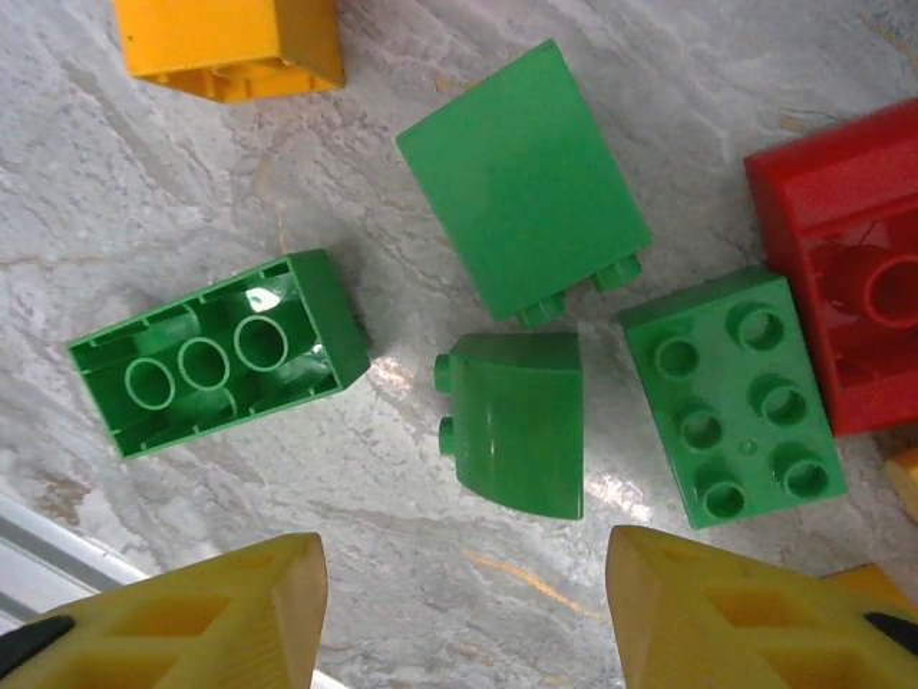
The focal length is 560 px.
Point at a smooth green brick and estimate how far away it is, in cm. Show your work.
Pixel: (511, 164)
Edges: (473, 88), (578, 281)
Span in the image = sqrt((578 - 473)**2 + (281 - 88)**2) = 220 px
Physical span ~ 3.8 cm
Distance from the camera = focal length * physical span / span in the image = 560 * 3.8 / 220 = 9.7 cm
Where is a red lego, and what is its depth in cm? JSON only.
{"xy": [834, 193], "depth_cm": 10.1}
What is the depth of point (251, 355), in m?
0.128
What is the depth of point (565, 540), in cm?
14.8
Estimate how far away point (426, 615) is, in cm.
16.1
